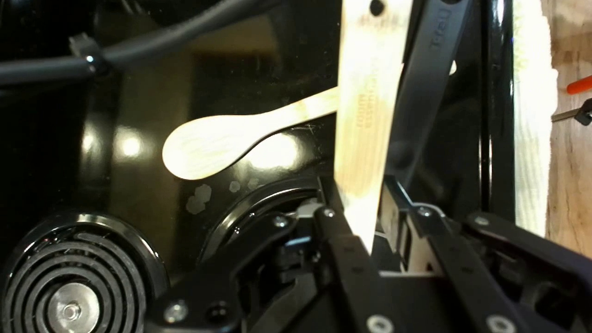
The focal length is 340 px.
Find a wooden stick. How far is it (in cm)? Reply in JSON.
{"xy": [373, 30], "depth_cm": 13.0}
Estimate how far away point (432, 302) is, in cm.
8.7
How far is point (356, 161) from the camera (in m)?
0.156
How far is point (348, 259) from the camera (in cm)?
9.4
